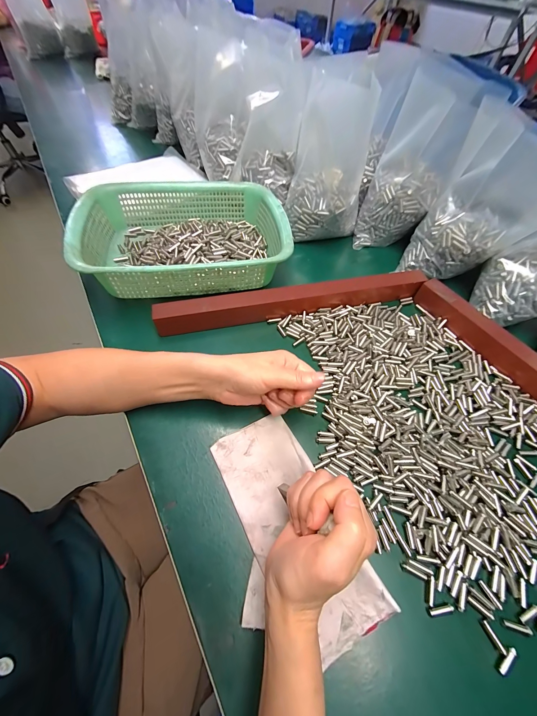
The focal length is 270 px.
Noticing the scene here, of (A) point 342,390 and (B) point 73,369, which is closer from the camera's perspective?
(B) point 73,369

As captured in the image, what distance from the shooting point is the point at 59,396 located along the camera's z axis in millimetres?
272

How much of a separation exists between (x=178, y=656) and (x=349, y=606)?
236mm

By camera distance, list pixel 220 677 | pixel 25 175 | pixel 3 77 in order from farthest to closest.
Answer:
pixel 25 175 → pixel 3 77 → pixel 220 677

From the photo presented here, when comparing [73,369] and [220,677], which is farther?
[73,369]

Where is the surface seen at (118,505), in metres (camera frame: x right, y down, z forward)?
(-0.237, 0.232, 0.418)

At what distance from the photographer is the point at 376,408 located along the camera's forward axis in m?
0.31

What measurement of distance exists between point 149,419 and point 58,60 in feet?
5.05

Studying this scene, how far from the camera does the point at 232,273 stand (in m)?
0.37

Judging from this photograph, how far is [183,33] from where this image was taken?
493 mm

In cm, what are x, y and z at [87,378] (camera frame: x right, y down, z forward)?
(-18.3, 2.1, 26.8)

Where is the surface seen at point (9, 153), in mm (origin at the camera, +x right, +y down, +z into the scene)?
(-1655, -1310, 1699)

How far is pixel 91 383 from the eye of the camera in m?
0.27

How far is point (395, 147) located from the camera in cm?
41.9

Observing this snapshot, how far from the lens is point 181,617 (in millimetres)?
335

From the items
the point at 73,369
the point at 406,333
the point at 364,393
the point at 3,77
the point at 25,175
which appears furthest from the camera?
the point at 25,175

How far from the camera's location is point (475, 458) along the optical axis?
28.1 cm

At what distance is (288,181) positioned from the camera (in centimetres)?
48.9

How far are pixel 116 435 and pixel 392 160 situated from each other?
68.5 cm

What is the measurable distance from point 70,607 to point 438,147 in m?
0.78

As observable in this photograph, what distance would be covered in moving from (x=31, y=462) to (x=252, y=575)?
17.26 inches

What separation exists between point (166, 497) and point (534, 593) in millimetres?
339

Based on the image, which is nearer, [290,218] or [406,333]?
[406,333]
